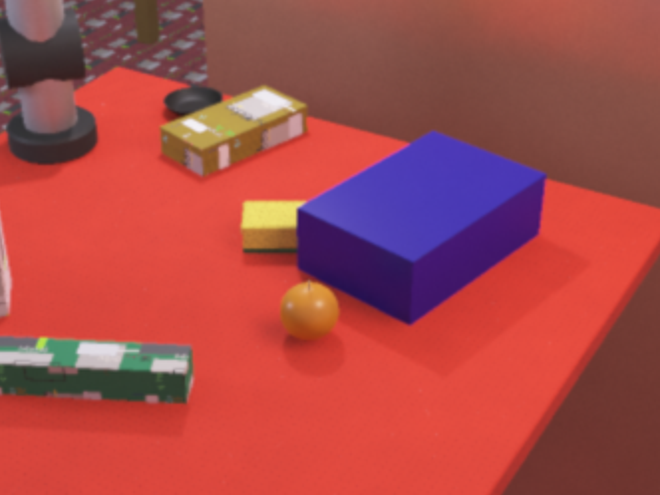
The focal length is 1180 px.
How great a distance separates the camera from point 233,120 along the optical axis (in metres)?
1.546

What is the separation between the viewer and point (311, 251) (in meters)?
1.293

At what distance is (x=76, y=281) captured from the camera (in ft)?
4.271

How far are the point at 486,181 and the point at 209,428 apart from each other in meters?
0.438

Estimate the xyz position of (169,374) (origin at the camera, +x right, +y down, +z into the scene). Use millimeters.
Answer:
(-151, 120, 1107)

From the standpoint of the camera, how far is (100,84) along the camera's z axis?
1.732m

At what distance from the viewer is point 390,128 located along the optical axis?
6.164 feet

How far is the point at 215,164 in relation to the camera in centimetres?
150.6

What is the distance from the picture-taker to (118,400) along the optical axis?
1.131 meters

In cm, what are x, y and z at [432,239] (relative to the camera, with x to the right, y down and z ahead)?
(10.5, -0.8, 122.4)

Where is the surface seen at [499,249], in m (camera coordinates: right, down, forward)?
(0.189, 0.002, 1.322)

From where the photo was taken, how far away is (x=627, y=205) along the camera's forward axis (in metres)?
1.440

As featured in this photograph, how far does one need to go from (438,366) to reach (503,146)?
68.5cm

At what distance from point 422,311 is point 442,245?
0.074m

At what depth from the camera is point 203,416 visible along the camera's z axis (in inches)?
43.78
